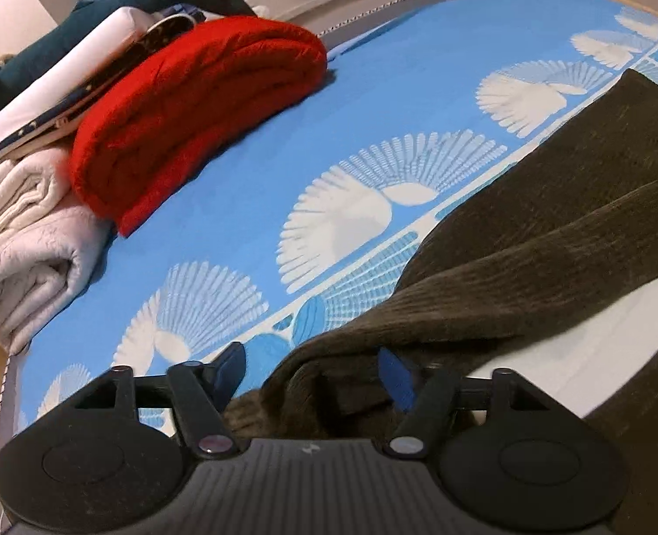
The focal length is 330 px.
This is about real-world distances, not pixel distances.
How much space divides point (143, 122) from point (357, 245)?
45.9 centimetres

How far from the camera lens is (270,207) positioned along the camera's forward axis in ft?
1.353

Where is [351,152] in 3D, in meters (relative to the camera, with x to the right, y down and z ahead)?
(0.031, -0.151, 0.410)

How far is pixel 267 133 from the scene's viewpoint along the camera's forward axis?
22.47 inches

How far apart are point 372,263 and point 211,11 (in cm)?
75.5

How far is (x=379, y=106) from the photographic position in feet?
1.503

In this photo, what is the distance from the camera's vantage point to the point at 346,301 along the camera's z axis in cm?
27.8

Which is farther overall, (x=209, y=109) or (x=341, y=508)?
(x=209, y=109)

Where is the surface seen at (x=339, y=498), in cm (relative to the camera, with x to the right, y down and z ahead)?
(0.2, 4.0, 4.6)

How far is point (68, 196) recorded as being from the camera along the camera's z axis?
21.42 inches

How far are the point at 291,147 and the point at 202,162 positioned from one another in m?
0.235

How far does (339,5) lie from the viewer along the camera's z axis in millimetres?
894

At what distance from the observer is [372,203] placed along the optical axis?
0.337 metres

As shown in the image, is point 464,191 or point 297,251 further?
point 297,251

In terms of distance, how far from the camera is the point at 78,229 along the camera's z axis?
518 millimetres

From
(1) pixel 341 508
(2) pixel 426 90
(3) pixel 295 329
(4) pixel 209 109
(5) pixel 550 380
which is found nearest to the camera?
(1) pixel 341 508

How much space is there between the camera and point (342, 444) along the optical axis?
0.062 meters

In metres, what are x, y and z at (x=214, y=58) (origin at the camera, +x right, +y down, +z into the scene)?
(-0.194, -0.364, 0.457)

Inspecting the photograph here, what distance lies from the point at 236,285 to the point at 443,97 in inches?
15.02

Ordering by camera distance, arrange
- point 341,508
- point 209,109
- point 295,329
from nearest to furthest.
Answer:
point 341,508
point 295,329
point 209,109

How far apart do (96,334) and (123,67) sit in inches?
20.95

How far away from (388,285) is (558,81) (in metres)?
0.408

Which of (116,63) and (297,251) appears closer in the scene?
(297,251)
